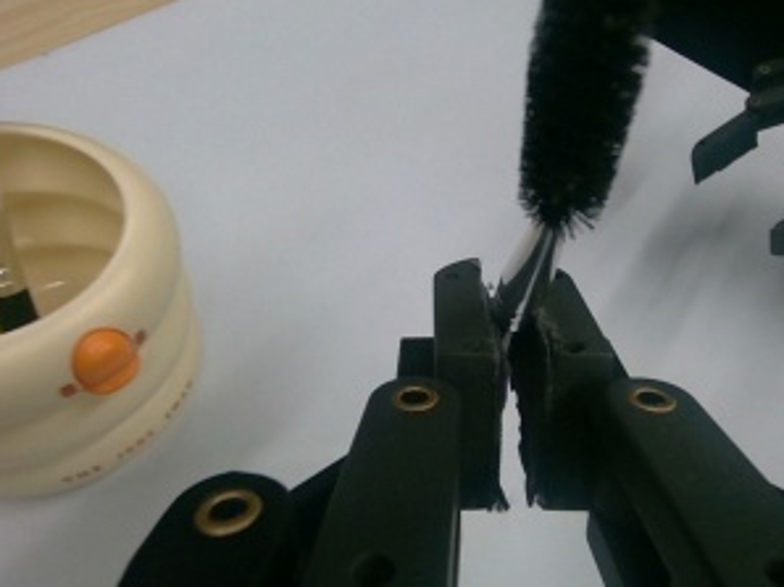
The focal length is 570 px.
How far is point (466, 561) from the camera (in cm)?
23.6
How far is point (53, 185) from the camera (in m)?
0.204
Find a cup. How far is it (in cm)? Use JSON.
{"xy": [30, 406], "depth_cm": 15.3}
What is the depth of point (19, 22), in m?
0.373
